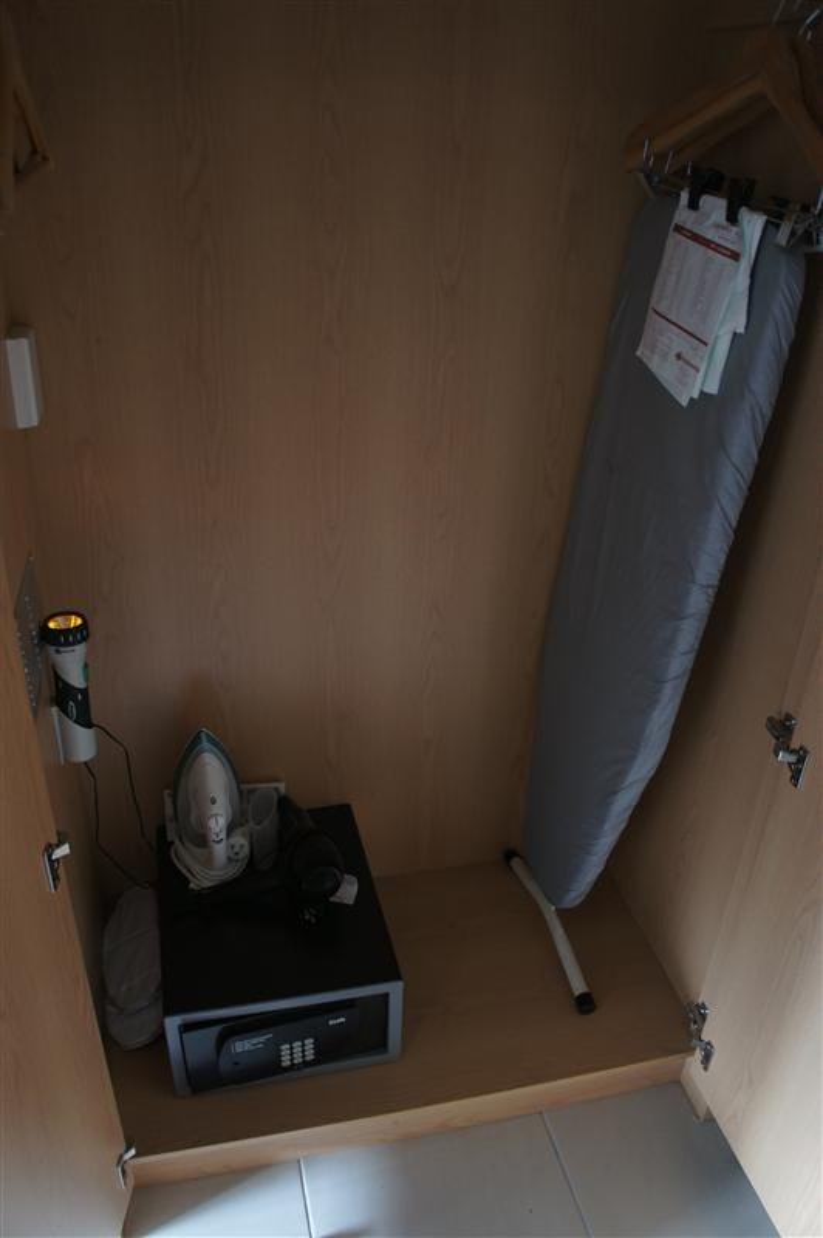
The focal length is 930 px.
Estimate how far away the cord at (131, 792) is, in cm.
152.3
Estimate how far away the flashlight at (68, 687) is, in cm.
135.7
